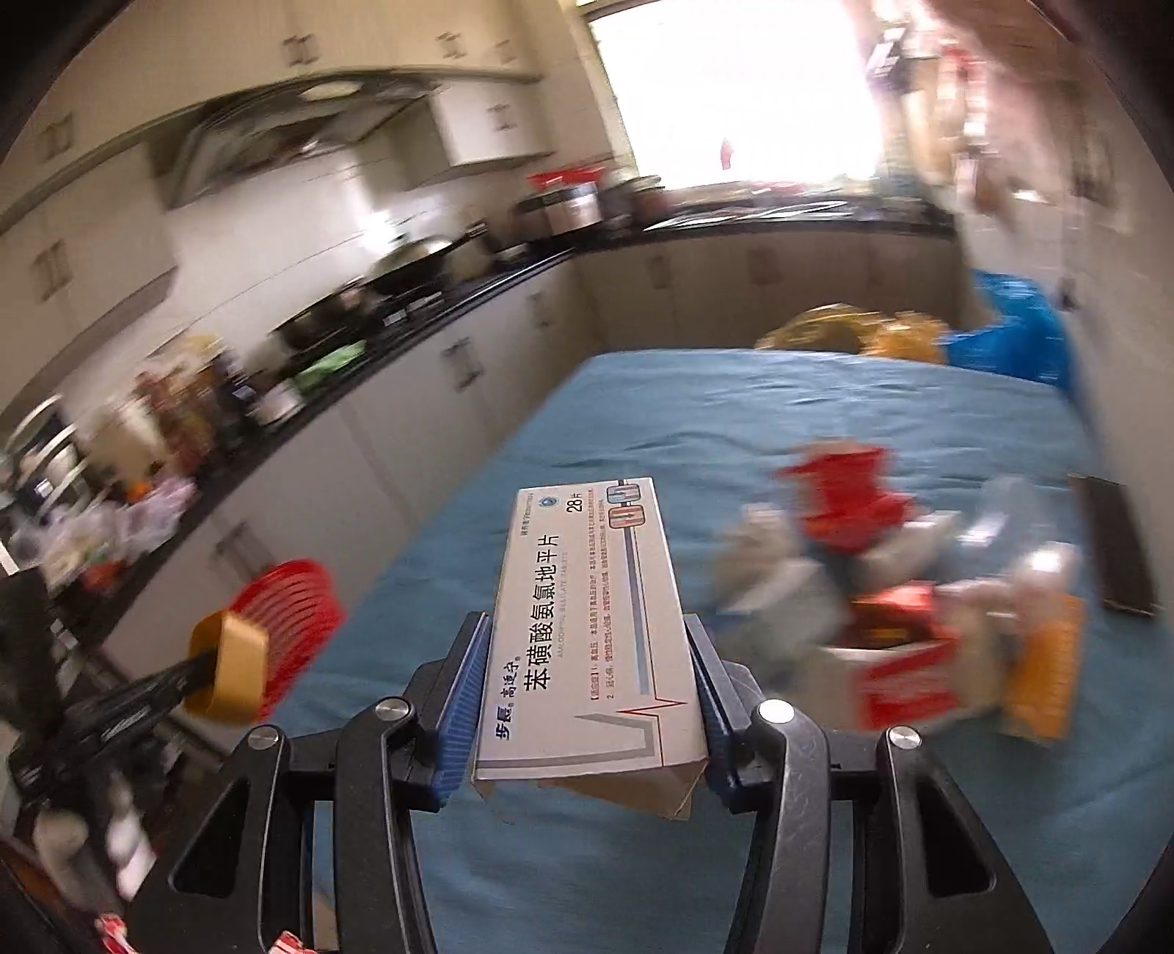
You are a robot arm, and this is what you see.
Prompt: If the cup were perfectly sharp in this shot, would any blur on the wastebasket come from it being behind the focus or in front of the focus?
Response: Behind the focus

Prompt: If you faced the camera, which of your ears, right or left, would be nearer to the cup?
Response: Right

